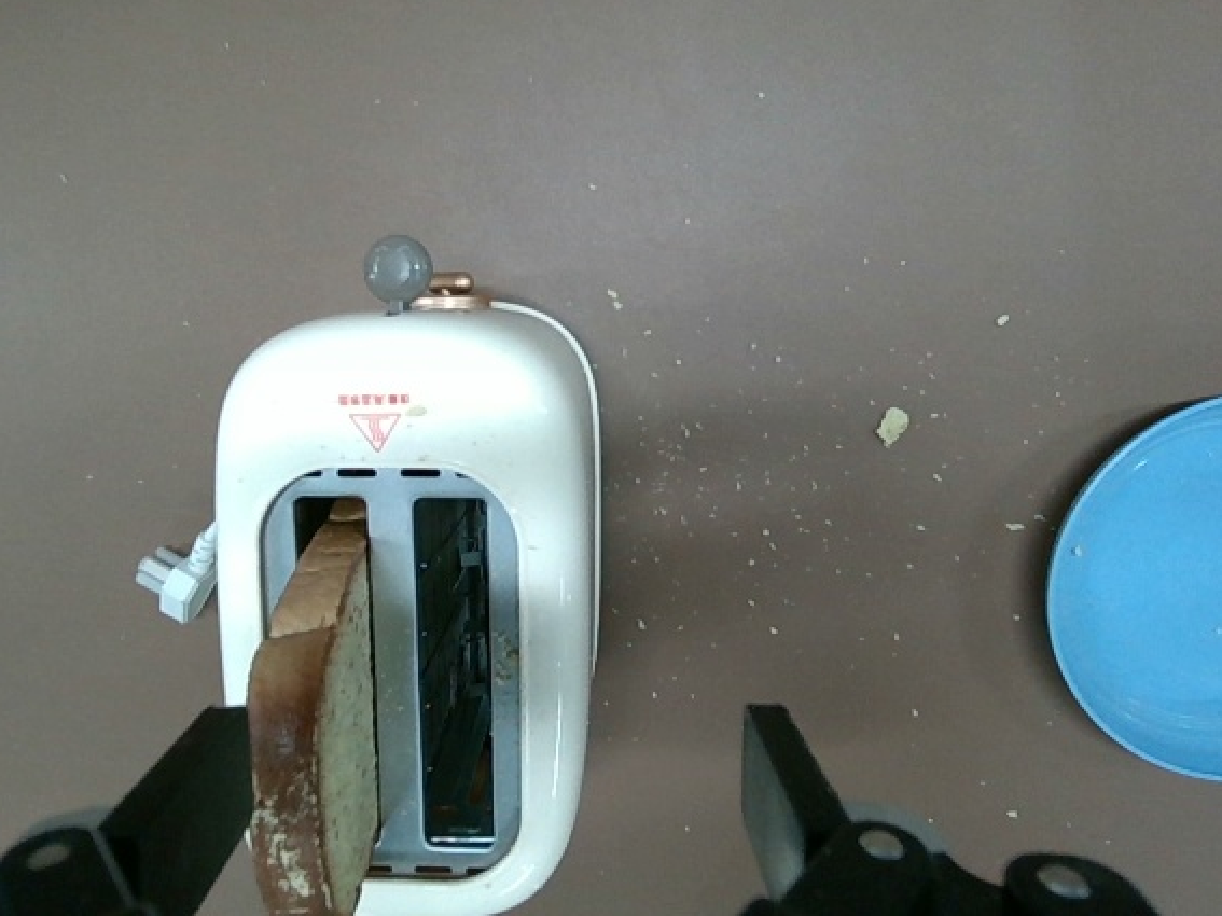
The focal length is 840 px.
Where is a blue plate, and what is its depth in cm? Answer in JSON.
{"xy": [1160, 593], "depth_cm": 42.6}
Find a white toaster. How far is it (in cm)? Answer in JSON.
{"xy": [406, 423], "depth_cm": 27.7}
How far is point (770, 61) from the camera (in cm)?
40.9
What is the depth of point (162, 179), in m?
0.435
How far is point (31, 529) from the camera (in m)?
0.464
